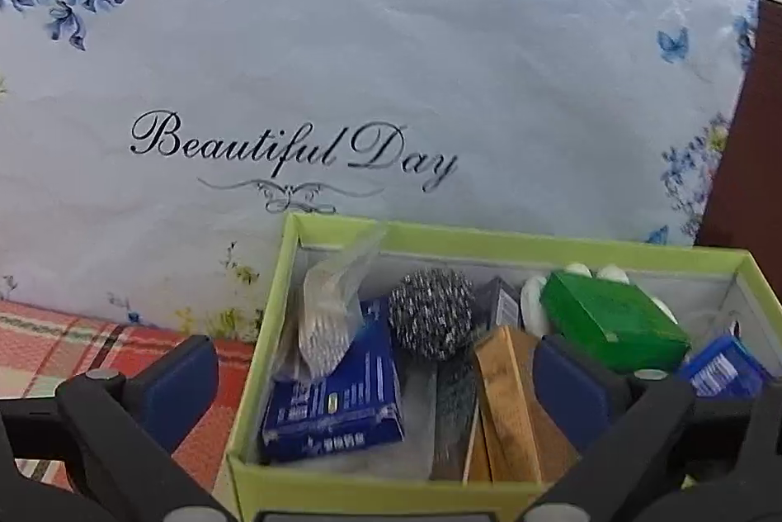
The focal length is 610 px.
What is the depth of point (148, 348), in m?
0.355
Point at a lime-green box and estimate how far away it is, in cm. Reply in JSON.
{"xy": [491, 243], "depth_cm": 33.4}
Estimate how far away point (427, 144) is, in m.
0.314
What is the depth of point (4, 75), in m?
0.296
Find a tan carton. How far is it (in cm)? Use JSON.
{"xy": [515, 404], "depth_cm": 24.0}
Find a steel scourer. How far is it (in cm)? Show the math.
Position in the image: (433, 317)
Edge pixels: (432, 268), (432, 360)
Size in pixels = 360 − 268 = 92 px
Actual size ≈ 4.5 cm
Distance = focal length × actual size ÷ size in pixels = 610 × 4.5 ÷ 92 = 29.8 cm
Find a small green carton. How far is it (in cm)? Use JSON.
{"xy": [614, 317], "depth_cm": 27.2}
